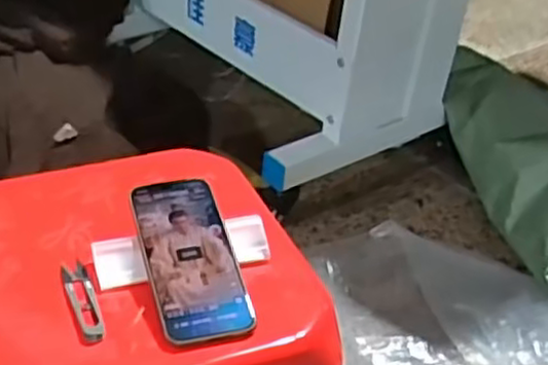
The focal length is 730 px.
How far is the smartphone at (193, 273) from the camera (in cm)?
60.9
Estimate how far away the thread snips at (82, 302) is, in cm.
60.1
